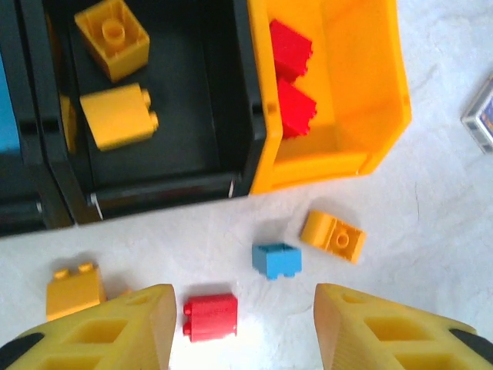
Q: Which direction, right or left as seen in the image, should the orange brick at [333, 235] be nudged to get it farther from the loose red brick at [210, 316]?
A: right
Q: Sorting detections by x ascending, would the orange brick at [333, 235] come after or before an object sitting exactly at the image centre?
A: after
